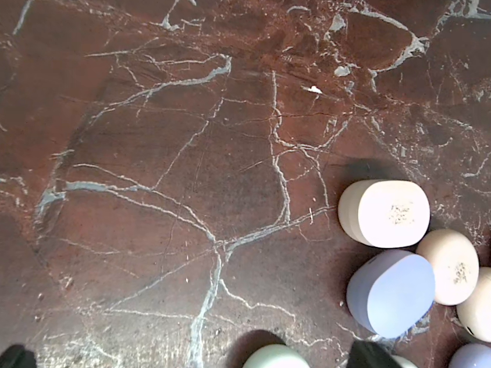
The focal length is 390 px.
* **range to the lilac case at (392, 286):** 25.0 cm
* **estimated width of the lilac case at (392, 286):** 6.0 cm
